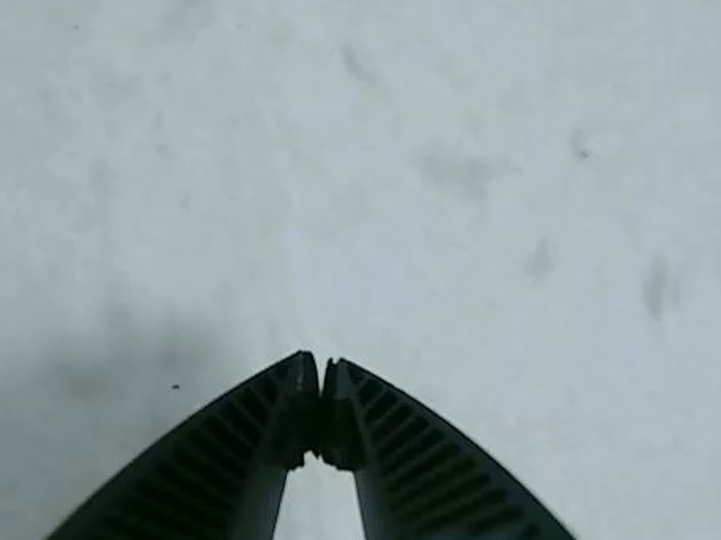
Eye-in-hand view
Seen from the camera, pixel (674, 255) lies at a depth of 17 centimeters.
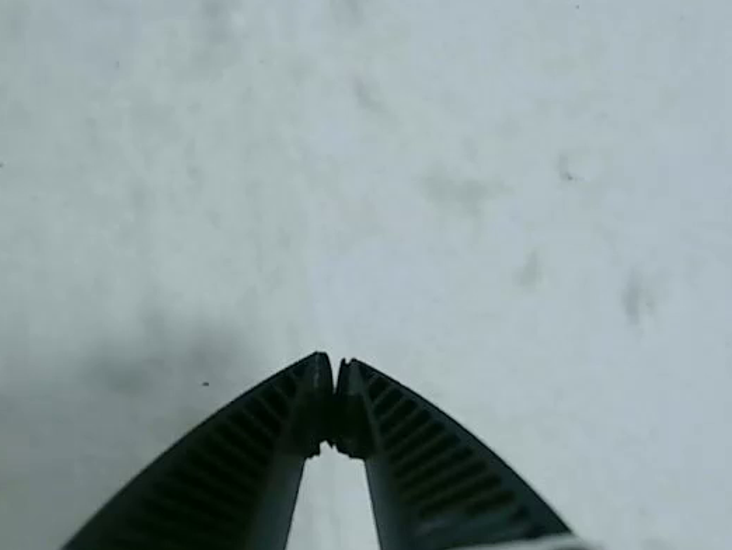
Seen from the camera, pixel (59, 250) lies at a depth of 12 centimeters.
